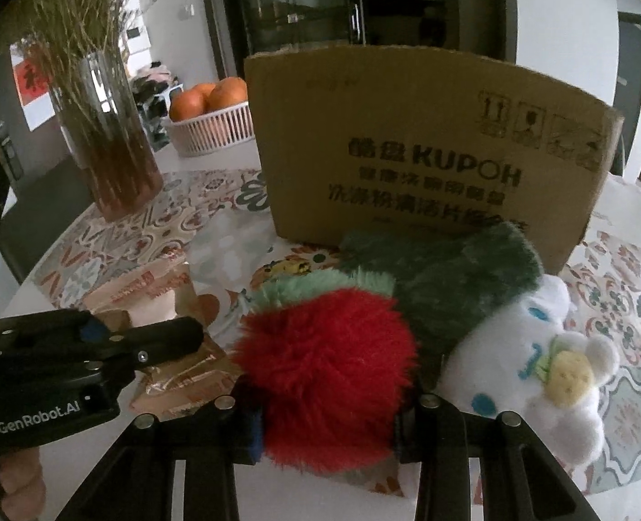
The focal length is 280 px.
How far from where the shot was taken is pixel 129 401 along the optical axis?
5.74 inches

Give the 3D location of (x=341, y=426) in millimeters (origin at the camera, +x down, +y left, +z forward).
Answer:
(47, -6, 70)

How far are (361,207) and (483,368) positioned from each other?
12.6cm

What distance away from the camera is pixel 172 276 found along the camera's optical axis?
0.438 feet

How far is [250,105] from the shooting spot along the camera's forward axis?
15.7 cm

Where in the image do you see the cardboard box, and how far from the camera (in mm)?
(421, 146), 138 mm

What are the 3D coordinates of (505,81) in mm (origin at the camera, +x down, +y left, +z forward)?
(-89, -88, 92)

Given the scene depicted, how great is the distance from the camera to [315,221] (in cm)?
20.9

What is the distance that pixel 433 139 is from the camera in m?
0.132

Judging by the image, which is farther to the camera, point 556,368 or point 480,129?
point 480,129

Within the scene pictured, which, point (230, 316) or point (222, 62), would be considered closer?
point (230, 316)

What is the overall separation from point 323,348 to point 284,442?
32 mm

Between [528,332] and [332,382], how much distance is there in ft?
0.279

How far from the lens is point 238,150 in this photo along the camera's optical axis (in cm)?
42.6

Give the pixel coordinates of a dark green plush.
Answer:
(453, 282)

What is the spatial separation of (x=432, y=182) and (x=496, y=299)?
78 mm

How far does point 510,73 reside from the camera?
8.8 cm

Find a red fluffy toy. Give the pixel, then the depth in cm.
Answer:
(326, 368), 7.5 cm

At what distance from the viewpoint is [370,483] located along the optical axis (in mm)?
107

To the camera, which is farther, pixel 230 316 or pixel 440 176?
pixel 230 316
